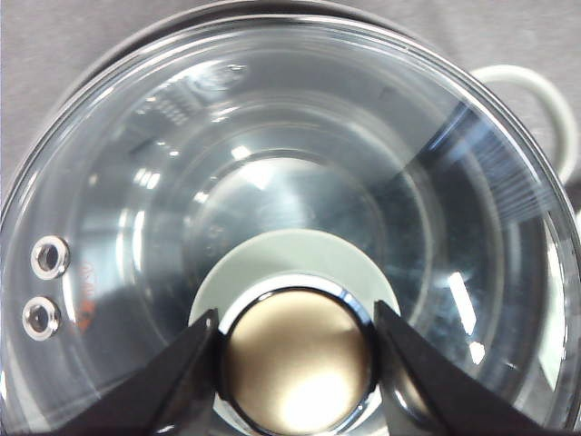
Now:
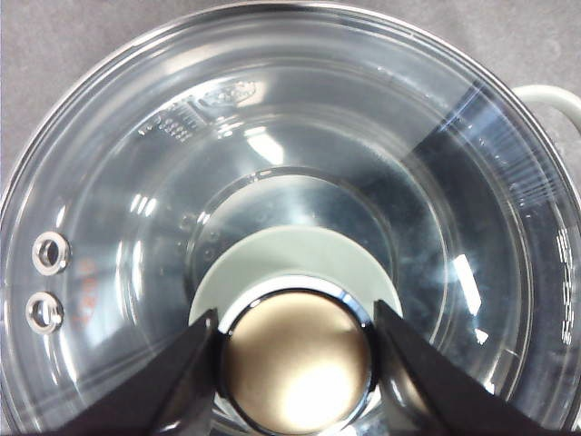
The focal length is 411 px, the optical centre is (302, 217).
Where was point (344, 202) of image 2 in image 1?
[334, 183]
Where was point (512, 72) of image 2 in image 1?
[491, 60]
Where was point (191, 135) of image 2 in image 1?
[187, 118]
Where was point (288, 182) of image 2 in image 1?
[284, 165]
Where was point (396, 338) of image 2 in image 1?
on the gripper
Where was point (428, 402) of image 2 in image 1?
on the gripper
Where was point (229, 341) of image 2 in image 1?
moved
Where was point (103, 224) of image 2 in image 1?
[108, 198]
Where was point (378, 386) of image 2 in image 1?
moved
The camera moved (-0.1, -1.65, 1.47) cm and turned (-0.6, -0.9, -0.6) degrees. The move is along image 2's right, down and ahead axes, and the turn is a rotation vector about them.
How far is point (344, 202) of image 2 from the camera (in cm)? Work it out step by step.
In image 1: (334, 183)
Lens distortion: small
Corrected for the turn = (334, 183) rotated by (0.6, 0.9, 0.6) degrees = (341, 179)
Shift in y = 179 - 202 = -23 px
Pixels from centre = 179 - 217 = -38 px
Depth = (focal length * move down - pixels from centre * move ahead) / shift = (411 * (-1.65) - (-38) * 1.47) / (-23) = (-678.15 - (-55.86)) / (-23) = -622.29 / (-23) = 27.1 cm
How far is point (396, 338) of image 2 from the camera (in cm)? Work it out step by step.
In image 1: it moves with the camera, so can't triangulate
Depth ≈ 10.2 cm
